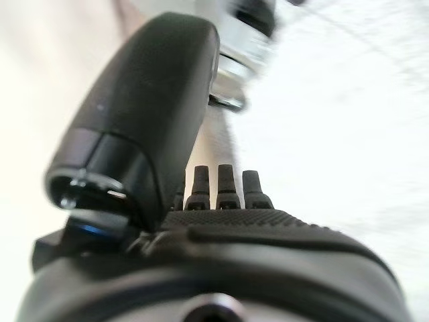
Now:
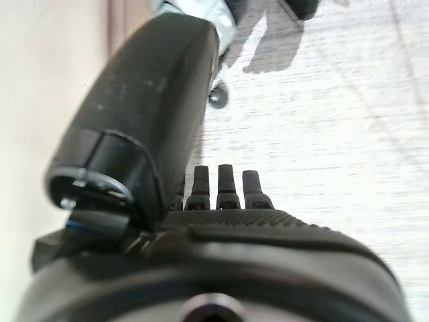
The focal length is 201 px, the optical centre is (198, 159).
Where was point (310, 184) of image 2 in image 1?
[355, 160]
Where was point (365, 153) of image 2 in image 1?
[403, 114]
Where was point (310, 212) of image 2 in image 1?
[363, 189]
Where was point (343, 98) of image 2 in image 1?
[363, 66]
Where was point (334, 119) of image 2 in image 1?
[360, 90]
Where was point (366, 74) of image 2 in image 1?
[379, 35]
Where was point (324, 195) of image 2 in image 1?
[372, 168]
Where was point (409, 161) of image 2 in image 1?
out of view
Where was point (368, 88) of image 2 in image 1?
[385, 49]
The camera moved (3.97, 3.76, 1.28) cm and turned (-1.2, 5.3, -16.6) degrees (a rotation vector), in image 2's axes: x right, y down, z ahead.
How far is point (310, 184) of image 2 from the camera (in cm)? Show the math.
Same point in image 1: (355, 160)
Lens distortion: small
Corrected for the turn = (355, 160) rotated by (1.2, -5.3, 16.6) degrees = (321, 195)
Disparity in x = 321 - 310 = 11 px
Pixels from centre = 321 - 198 = 123 px
Depth = (focal length * move right - pixels from centre * move ahead) / disparity = (201 * 3.97 - 123 * 1.28) / 11 = (797.97 - 157.44) / 11 = 640.53 / 11 = 58.2 cm
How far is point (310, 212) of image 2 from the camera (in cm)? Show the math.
Same point in image 1: (363, 189)
Lens distortion: small
Corrected for the turn = (363, 189) rotated by (1.2, -5.3, 16.6) degrees = (320, 223)
Disparity in y = 223 - 212 = 11 px
Pixels from centre = 223 - 159 = 64 px
Depth = (focal length * move down - pixels from centre * move ahead) / disparity = (201 * 3.76 - 64 * 1.28) / 11 = (755.76 - 81.92) / 11 = 673.84 / 11 = 61.3 cm
